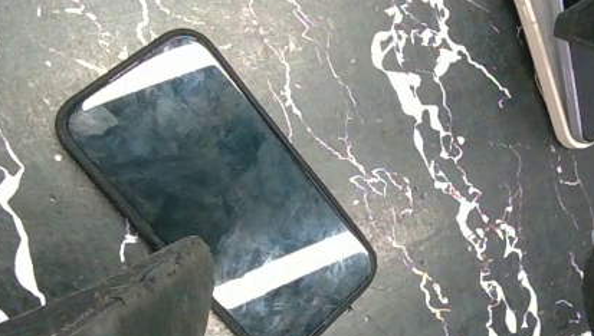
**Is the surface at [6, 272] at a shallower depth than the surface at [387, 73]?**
Yes

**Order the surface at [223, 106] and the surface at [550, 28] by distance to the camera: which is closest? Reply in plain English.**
The surface at [223, 106] is nearer the lens.

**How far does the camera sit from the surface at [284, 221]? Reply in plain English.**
30 cm.

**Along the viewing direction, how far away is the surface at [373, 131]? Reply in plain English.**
It's about 32 cm away.

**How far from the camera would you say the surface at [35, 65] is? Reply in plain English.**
Around 28 cm.

